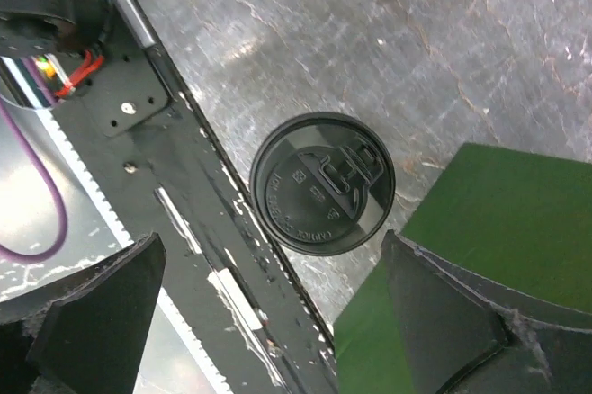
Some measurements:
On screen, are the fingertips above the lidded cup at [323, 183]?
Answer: no
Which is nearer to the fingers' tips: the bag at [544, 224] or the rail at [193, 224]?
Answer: bag
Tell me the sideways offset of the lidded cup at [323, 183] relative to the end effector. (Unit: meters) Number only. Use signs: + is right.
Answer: 0.029
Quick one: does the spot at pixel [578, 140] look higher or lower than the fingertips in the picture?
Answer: higher
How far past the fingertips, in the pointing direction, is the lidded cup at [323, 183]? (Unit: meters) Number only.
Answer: 0.070
